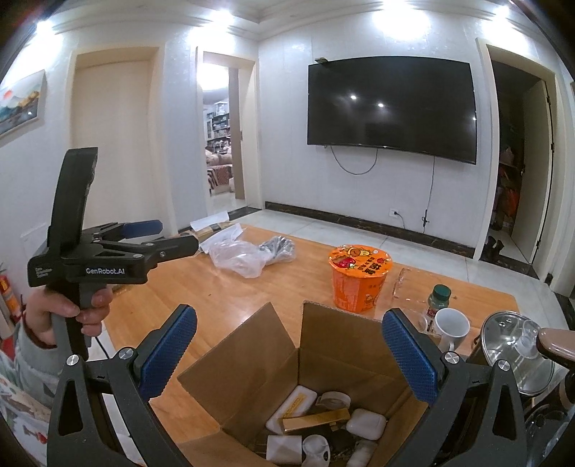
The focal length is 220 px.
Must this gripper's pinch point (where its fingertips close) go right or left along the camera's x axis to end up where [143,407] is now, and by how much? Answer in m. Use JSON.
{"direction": "left", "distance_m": 0.045}

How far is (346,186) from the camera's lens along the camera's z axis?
80.49 inches

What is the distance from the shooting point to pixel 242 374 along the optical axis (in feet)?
0.627

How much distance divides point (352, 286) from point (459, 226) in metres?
1.735

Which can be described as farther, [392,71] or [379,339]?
[392,71]

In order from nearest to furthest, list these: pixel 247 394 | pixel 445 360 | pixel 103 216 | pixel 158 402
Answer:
1. pixel 445 360
2. pixel 247 394
3. pixel 158 402
4. pixel 103 216

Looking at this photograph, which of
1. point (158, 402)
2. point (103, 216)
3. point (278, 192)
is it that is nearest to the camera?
point (158, 402)

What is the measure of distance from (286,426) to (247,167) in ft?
9.330

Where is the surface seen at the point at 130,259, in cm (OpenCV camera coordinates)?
(-11.3, 1.0, 13.0)

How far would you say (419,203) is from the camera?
164.9 centimetres

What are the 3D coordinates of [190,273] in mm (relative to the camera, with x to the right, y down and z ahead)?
(-288, 84, 613)

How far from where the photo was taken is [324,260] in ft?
2.180

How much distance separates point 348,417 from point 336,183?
2.097 meters

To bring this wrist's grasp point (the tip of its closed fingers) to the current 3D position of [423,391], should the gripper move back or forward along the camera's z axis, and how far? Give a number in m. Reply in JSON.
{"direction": "back", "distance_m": 0.067}

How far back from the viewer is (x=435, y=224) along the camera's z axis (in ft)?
5.314

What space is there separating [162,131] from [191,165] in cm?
46.1

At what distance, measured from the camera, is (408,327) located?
3.42 inches

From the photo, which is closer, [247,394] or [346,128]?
[247,394]

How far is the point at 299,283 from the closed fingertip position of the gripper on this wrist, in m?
0.442

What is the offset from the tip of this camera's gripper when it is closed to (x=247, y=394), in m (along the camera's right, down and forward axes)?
(-0.043, 0.120, 0.061)

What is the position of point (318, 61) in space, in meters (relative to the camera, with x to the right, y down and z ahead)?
(0.294, -1.725, 1.530)

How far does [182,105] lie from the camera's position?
159.3 centimetres

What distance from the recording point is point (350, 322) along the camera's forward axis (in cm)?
20.5

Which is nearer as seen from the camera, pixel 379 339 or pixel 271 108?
pixel 379 339

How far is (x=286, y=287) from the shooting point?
21.66 inches

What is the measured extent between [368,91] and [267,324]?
6.533 ft

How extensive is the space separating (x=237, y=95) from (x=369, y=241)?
2526mm
